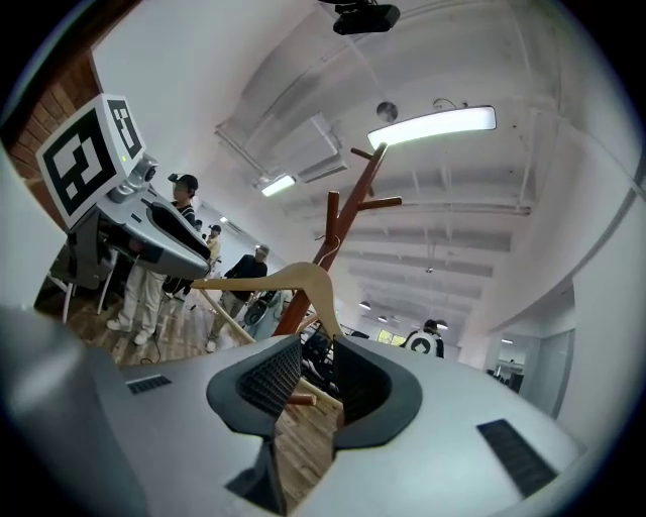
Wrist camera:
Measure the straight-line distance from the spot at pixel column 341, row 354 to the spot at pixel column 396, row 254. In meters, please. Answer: 4.250 m.
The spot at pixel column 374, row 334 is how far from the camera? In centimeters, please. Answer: 484.8 cm.
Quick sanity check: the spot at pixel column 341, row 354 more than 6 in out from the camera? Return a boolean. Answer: False
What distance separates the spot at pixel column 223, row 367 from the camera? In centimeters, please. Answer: 6.0 cm.
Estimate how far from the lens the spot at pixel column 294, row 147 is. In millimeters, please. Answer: 1635 mm.
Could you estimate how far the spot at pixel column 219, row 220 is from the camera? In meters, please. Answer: 3.743 m.
